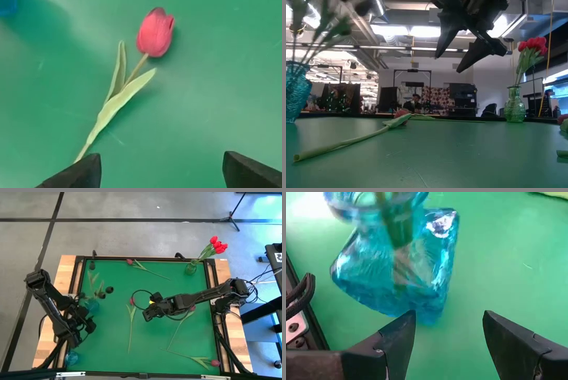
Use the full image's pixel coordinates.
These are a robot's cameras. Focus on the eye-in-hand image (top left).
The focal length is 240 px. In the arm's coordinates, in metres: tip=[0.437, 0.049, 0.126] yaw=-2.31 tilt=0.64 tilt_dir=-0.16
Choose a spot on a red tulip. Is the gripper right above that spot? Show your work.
Red tulip: pixel (155, 31)
Going straight down, the gripper lands at: (204, 160)
Gap right in the picture ≈ -0.037 m
Gap up in the picture ≈ 0.124 m
Picture right, in the arm's axes = (cos(yaw), sin(yaw)) = (cos(-2.31), sin(-2.31)) = (-0.674, -0.739)
Picture up, in the arm's axes = (-sin(yaw), cos(yaw)) = (0.739, -0.674)
Move = gap right × picture right + gap up × picture up = -0.037 × (-0.674, -0.739) + 0.124 × (0.739, -0.674) = (0.117, -0.056) m
Goal = tip + move = (0.437, 0.049) + (0.117, -0.056) = (0.554, -0.007) m
Distance to move = √(0.117² + (-0.056)²) = 0.130 m
Lined up (within 0.02 m)? 0.130 ≥ 0.02, so no
